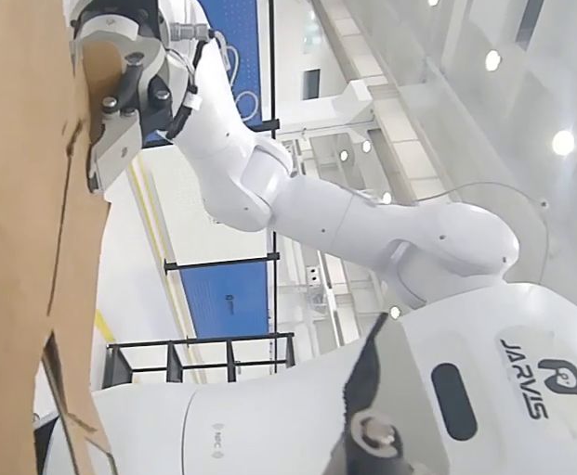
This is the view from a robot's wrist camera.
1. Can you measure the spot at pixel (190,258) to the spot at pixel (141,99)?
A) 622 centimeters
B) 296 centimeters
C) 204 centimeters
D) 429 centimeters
D
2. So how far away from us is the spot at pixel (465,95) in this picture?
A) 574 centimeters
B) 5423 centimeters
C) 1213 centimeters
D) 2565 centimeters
A
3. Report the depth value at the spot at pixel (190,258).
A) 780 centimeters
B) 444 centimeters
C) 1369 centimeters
B
